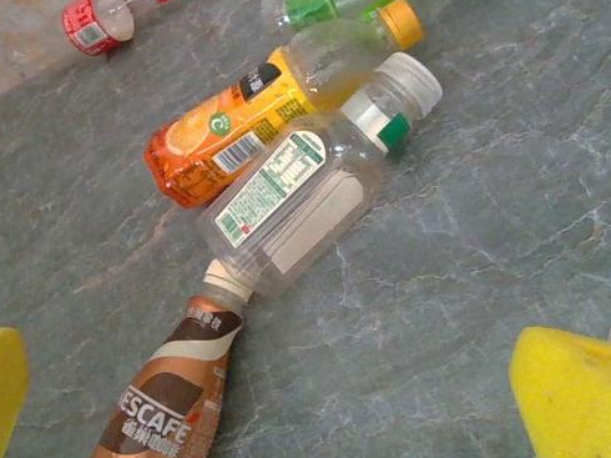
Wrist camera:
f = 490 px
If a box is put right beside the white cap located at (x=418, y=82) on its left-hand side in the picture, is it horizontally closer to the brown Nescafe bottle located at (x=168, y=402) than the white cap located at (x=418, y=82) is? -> yes
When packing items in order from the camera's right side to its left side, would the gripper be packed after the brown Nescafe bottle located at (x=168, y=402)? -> no
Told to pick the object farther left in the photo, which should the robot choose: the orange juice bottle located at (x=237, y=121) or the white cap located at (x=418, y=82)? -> the orange juice bottle
